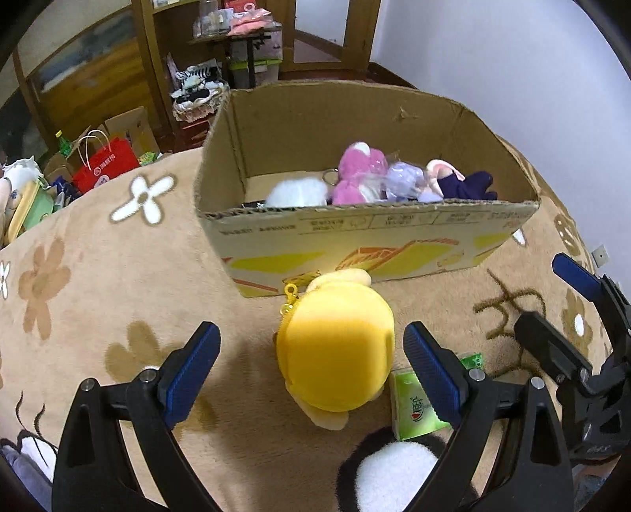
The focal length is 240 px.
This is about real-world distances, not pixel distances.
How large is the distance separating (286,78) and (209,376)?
1.812 metres

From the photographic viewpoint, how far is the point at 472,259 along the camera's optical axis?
0.195m

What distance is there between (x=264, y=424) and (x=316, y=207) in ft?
0.508

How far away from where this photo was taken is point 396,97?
7.30 inches

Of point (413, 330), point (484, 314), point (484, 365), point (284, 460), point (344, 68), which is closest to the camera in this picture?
point (413, 330)

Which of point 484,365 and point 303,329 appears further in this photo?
point 484,365

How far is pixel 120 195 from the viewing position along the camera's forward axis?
238 mm

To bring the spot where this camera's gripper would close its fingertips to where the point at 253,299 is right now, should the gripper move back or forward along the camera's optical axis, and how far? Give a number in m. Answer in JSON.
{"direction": "forward", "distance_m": 0.062}

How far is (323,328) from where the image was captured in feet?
0.467

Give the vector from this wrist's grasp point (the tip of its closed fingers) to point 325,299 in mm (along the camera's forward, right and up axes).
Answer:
(19, 9, 9)

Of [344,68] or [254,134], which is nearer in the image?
[254,134]

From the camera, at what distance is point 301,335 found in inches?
5.60

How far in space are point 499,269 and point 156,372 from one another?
30.9 centimetres

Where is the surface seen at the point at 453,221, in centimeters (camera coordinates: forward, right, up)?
(12.6, 8.4, 2.2)

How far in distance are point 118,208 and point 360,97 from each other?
0.304 m

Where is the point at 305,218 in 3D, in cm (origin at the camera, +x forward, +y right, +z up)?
(10.7, -0.3, 1.7)

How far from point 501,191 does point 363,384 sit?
0.677ft

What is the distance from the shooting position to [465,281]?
0.690 ft

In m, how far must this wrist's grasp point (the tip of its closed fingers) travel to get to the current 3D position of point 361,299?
0.039

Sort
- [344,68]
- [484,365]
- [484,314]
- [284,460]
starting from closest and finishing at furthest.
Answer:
1. [284,460]
2. [484,365]
3. [484,314]
4. [344,68]

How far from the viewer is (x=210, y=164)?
4.73 inches

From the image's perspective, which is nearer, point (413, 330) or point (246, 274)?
point (413, 330)

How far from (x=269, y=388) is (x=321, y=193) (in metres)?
0.148

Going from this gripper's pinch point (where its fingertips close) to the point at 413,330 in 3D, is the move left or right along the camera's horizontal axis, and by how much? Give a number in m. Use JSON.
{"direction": "right", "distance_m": 0.046}

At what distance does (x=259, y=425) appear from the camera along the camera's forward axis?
14.5cm

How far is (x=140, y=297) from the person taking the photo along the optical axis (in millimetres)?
183

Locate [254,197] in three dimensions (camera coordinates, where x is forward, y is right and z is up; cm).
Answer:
(23.9, -5.8, 6.1)
